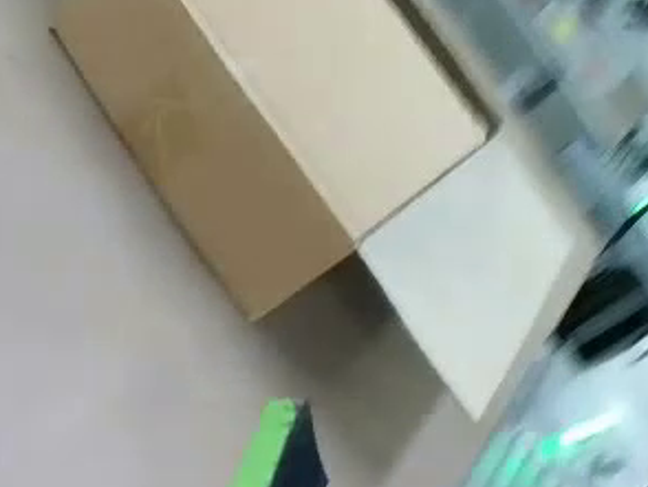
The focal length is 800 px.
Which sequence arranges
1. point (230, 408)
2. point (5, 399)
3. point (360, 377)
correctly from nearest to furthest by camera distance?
point (5, 399), point (230, 408), point (360, 377)

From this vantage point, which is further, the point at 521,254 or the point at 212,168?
the point at 521,254

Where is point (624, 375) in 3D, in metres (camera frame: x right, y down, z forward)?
(0.375, 0.174, 0.956)

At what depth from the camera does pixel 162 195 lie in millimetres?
512

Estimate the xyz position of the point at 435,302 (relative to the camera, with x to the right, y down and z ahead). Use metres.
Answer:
(0.070, 0.038, 0.504)

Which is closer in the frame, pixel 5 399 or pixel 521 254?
pixel 5 399

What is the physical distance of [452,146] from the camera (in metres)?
0.500

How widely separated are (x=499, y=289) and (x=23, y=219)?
13.25 inches

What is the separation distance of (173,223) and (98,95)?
0.099 meters

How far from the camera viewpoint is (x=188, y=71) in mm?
471

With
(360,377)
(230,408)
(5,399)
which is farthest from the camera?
(360,377)

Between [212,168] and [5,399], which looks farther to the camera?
[212,168]

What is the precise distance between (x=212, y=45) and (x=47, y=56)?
126 millimetres

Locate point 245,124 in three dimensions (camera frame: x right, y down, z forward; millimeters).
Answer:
(-47, -68, 464)

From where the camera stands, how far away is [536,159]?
1.093m

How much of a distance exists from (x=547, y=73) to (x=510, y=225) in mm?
1507

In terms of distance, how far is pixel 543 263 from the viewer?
66.0 cm

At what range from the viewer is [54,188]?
0.449 meters

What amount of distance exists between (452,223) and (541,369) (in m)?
0.554

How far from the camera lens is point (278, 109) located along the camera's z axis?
0.461 meters

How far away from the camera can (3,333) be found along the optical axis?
376 millimetres

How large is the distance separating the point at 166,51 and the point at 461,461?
36.2cm

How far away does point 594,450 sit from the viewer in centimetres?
96.3
